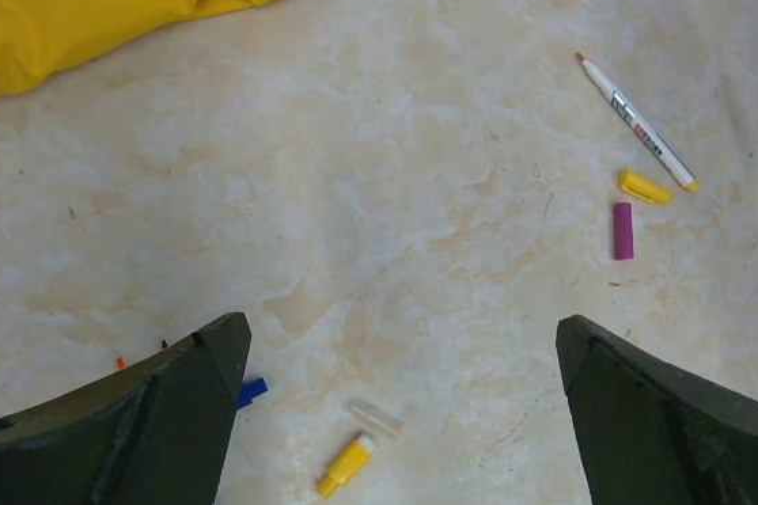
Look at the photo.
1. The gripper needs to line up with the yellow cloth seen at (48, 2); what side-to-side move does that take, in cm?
From here, 18.1 centimetres to the left.
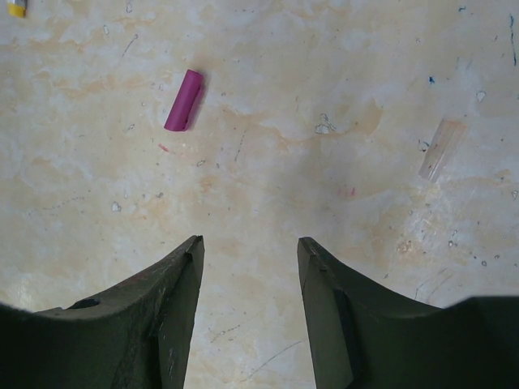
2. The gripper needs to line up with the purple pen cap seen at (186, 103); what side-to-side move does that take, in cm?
From here, 4.3 centimetres to the left.
